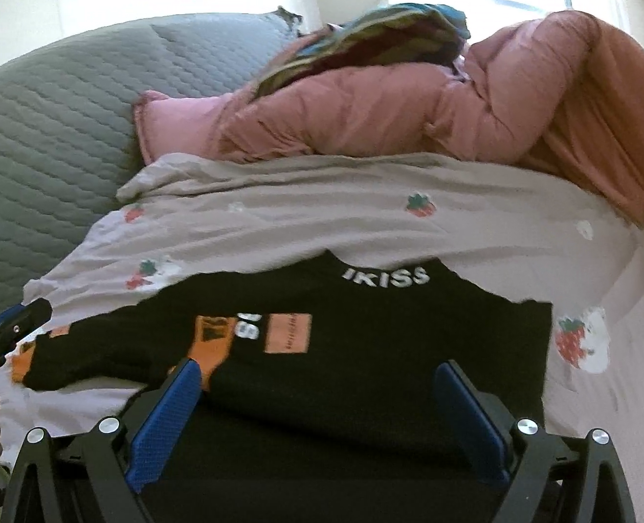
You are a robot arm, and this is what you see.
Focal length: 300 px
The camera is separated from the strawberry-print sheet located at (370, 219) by 41.6 cm.
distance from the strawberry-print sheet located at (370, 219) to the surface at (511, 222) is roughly 21.4 cm
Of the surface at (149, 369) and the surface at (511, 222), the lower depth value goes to the surface at (149, 369).
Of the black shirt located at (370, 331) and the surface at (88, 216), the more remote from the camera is the surface at (88, 216).
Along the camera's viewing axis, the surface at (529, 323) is 23.8 cm out.
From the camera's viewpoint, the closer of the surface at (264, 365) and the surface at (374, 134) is the surface at (264, 365).
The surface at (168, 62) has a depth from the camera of 75.5 cm.
